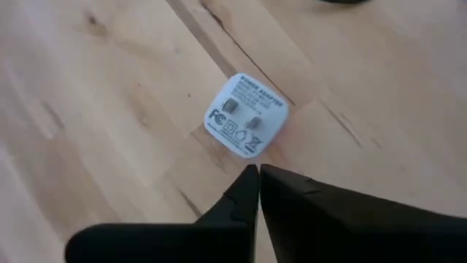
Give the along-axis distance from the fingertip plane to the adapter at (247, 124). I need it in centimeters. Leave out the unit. 4.2
